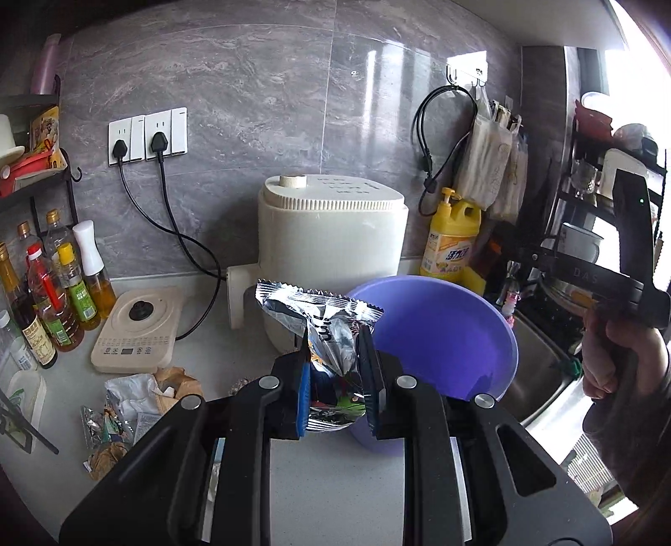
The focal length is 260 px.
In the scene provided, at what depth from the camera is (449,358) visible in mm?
314

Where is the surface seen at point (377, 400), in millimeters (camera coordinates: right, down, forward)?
(13, 41, 73)

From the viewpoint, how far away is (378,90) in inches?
16.98

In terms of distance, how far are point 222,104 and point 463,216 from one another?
572 mm

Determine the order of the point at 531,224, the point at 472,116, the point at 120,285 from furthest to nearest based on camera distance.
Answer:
the point at 531,224
the point at 472,116
the point at 120,285

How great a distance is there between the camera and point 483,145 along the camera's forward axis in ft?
1.589

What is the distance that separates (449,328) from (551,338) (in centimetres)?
39.9

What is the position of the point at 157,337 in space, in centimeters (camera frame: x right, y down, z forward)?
(-30.3, 11.6, 35.3)

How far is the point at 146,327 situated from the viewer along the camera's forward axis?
367mm

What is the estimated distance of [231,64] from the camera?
33.0cm

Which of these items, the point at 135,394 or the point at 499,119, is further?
the point at 499,119

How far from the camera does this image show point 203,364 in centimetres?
36.0

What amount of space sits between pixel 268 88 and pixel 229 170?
173 mm

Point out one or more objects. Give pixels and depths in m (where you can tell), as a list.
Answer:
- silver foil snack bag (325, 332)
- small induction plate (134, 332): 0.351 m
- purple bucket (440, 336): 0.324 m
- cream appliance (331, 235): 0.294 m

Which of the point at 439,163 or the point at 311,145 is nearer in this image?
the point at 311,145

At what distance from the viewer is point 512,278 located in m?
0.494

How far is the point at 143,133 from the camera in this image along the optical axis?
1.077 ft

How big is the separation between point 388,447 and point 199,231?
49.1cm
